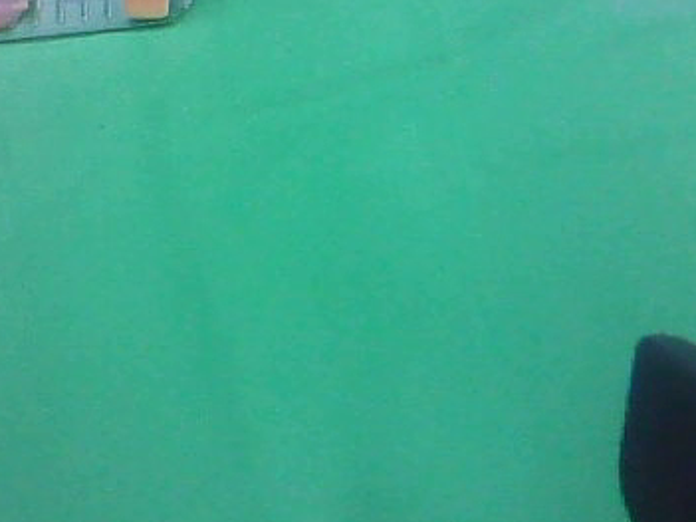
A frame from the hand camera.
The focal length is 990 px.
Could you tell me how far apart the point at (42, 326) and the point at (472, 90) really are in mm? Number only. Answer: 191
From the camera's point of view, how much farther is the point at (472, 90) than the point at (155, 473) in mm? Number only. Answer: 73
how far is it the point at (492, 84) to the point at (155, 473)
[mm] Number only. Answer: 200
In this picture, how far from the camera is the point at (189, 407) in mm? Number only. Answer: 338
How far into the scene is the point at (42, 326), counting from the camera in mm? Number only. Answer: 351
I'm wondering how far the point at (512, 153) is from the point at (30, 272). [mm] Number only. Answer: 188
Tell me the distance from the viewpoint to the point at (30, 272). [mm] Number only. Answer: 361
